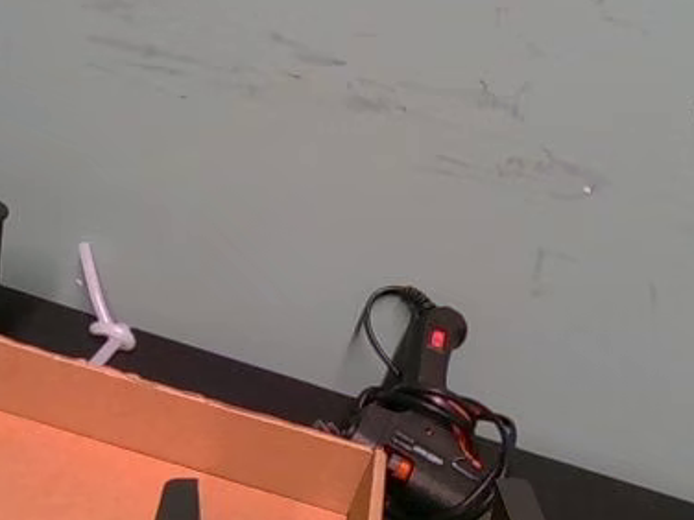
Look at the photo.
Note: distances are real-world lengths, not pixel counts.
dist pixel (202, 58) to pixel (490, 222) - 17.3 centimeters.
pixel (69, 390) depth from viewpoint - 32.6 centimeters.
pixel (569, 476) depth from viewpoint - 40.4 centimeters.
sensor-to-pixel (305, 142) distance - 38.4 centimeters.
